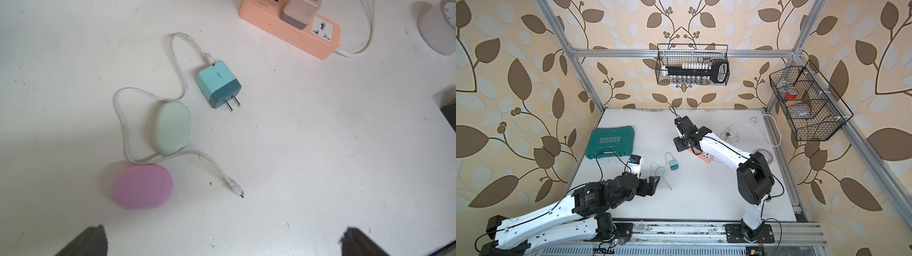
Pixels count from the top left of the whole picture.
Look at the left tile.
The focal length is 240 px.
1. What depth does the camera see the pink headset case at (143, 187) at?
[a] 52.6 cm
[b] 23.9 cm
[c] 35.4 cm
b
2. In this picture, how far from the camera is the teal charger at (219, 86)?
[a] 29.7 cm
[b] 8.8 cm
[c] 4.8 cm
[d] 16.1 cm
a
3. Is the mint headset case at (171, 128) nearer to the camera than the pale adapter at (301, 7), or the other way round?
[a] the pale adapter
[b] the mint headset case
b
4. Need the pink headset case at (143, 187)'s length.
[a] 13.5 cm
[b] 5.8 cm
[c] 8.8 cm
b
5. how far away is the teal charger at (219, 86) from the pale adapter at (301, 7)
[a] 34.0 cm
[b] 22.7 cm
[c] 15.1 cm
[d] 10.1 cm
c
